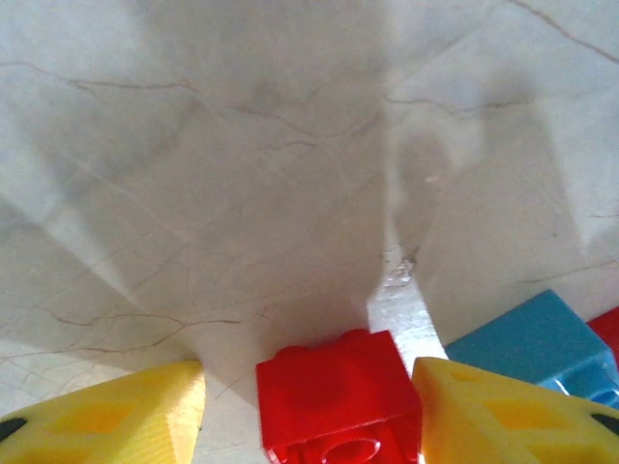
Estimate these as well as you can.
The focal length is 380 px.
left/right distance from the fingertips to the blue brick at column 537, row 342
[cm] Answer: right 5.5 cm
